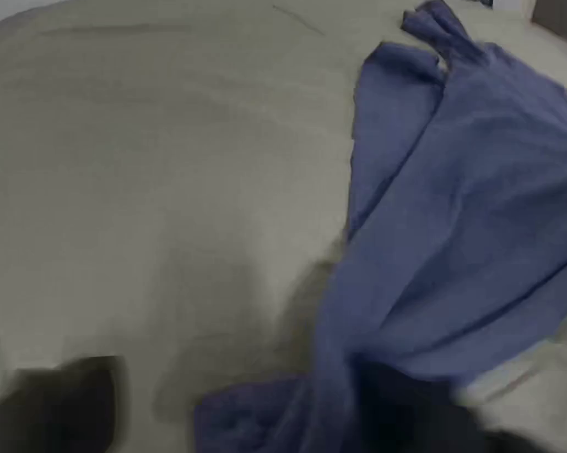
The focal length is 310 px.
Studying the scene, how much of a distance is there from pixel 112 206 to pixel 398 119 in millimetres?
209

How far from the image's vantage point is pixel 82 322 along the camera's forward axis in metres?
0.115

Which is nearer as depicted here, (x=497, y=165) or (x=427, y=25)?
(x=497, y=165)

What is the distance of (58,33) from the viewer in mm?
359

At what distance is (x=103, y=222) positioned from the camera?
0.485ft

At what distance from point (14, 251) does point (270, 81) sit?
0.738 feet

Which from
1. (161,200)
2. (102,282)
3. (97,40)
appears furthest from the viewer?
(97,40)

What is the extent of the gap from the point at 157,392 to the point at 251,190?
0.112 m

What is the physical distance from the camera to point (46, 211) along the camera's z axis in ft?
0.485

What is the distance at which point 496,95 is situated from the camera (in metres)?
0.262

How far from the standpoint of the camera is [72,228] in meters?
0.143

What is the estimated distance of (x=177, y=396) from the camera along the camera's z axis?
4.17 inches

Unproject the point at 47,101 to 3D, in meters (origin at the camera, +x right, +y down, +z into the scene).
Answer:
(-0.215, -0.120, 0.218)

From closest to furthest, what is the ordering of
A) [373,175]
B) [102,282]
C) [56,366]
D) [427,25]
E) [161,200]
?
[56,366] → [102,282] → [161,200] → [373,175] → [427,25]

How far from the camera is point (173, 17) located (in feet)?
1.172

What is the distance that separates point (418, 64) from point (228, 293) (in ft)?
0.858

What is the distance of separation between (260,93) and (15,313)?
0.723 ft

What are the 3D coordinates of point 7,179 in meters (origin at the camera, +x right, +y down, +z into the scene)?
(-0.193, -0.035, 0.160)

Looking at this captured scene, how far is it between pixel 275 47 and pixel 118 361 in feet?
1.008

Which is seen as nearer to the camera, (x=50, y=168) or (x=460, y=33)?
(x=50, y=168)

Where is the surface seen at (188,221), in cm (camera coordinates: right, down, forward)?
(-4.8, -0.3, 15.3)

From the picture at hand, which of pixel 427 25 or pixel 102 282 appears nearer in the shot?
pixel 102 282

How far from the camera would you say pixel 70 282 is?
4.93 inches
